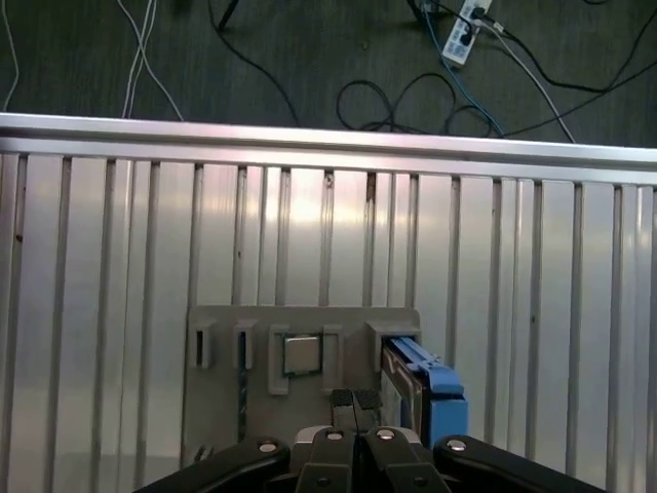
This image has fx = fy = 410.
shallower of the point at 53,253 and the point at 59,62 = point at 53,253
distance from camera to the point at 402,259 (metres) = 0.379
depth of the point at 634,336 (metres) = 0.386
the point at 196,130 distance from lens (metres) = 0.374
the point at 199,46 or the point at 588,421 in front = point at 588,421
